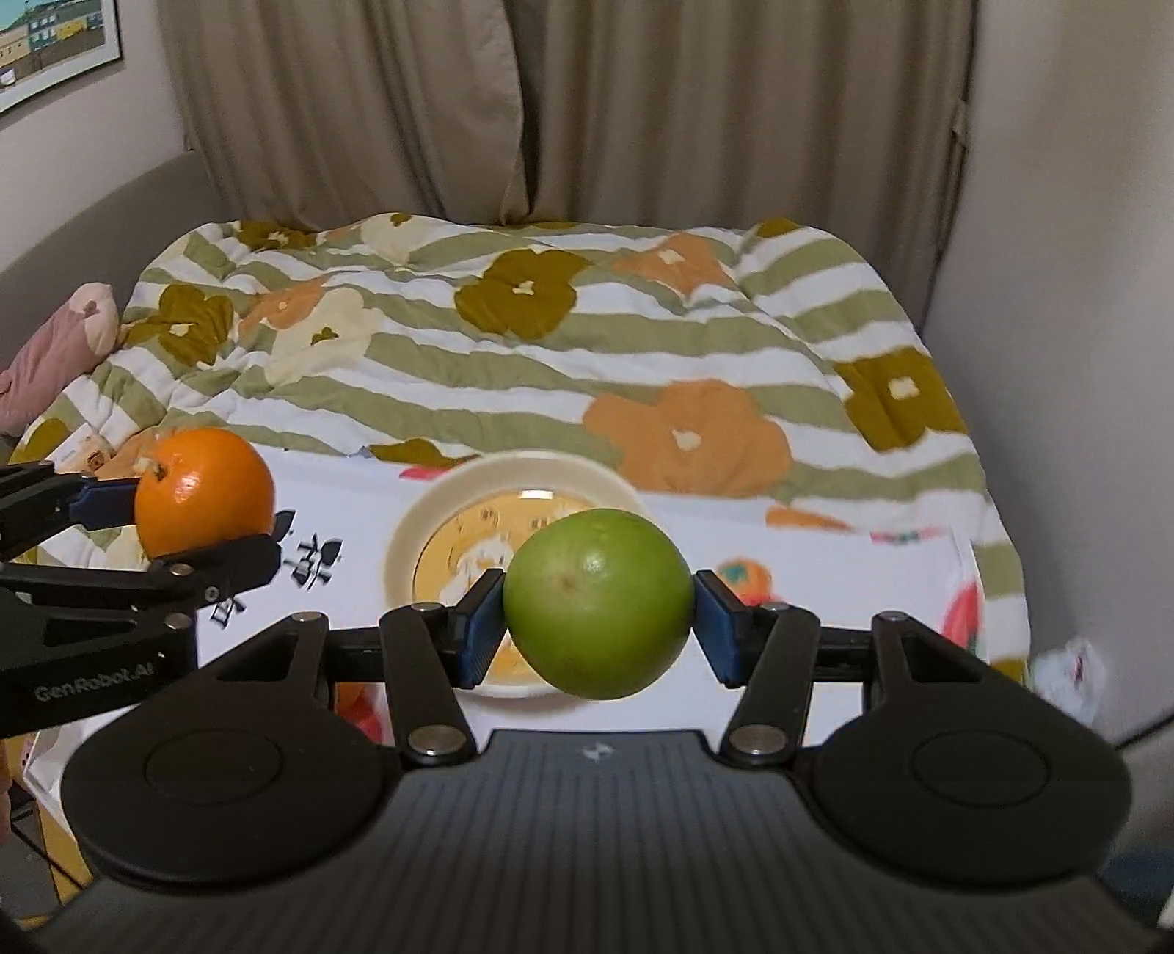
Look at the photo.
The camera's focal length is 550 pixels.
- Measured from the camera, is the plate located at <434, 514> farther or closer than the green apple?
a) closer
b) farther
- b) farther
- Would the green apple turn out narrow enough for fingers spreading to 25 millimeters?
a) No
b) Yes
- a) No
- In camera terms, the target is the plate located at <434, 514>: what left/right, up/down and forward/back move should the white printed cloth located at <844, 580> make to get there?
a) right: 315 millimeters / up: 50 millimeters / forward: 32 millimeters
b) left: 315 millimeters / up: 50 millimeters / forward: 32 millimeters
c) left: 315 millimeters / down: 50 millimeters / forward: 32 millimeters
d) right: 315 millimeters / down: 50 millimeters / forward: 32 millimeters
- b) left: 315 millimeters / up: 50 millimeters / forward: 32 millimeters
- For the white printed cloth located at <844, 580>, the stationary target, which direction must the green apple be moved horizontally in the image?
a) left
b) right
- b) right
